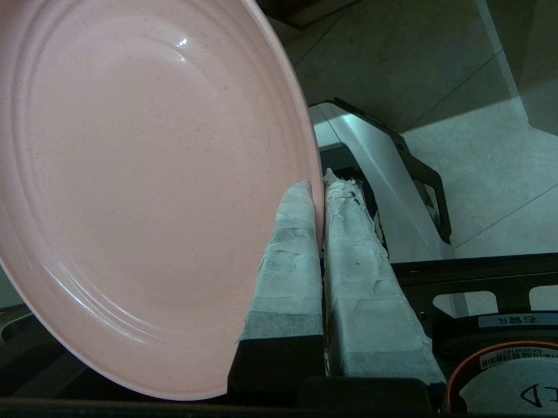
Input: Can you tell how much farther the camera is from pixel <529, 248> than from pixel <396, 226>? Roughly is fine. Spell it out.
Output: eighteen centimetres
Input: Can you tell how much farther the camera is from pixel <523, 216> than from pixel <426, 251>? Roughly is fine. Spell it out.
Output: seventeen centimetres
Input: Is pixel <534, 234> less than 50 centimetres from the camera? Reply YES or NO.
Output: NO
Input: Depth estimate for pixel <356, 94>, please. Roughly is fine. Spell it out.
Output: ninety-nine centimetres
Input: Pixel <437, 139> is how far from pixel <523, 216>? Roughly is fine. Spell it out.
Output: twenty-nine centimetres
